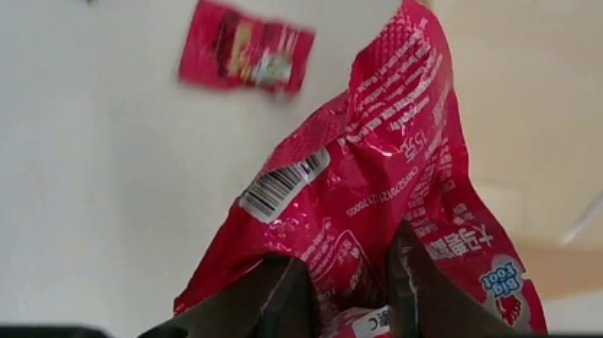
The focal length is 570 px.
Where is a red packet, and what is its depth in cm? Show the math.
Pixel: (236, 49)
Opposite edges: (187, 37), (304, 70)
Apparent size = √((304 − 187)² + (70 − 37)²) = 122 px
Physical size ≈ 10.5 cm
Depth = focal length × physical size ÷ apparent size = 570 × 10.5 ÷ 122 = 49.1 cm
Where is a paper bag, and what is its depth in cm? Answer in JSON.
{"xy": [550, 74], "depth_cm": 32.3}
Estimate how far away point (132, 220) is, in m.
0.437
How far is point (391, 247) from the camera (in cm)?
12.6
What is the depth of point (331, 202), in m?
0.121
